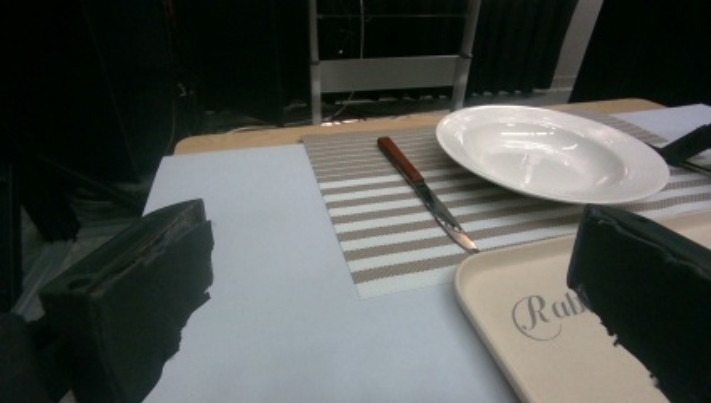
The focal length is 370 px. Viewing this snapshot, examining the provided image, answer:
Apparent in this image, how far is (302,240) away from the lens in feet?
0.949

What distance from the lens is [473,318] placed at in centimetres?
21.7

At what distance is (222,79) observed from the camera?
177.7 cm

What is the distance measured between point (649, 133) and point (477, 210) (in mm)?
337

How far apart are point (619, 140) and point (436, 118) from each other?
0.244m

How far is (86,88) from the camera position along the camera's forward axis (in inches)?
42.64

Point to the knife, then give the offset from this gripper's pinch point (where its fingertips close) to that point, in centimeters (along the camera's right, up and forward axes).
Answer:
(426,195), offset (5.6, 1.4, 22.4)

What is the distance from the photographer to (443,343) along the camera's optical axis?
21.6 centimetres

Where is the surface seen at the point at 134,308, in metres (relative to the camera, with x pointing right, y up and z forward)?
(-0.038, -0.018, 0.061)

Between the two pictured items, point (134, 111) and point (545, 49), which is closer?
point (134, 111)

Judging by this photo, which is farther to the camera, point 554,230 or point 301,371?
point 554,230

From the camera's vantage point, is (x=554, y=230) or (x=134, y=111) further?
(x=134, y=111)

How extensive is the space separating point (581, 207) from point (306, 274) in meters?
0.258

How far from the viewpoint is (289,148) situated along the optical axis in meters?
0.422

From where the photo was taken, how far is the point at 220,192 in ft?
1.129

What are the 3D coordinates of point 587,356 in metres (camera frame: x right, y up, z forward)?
(0.133, -0.089, 0.207)

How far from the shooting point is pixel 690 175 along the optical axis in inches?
15.33

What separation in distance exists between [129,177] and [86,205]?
0.307 meters
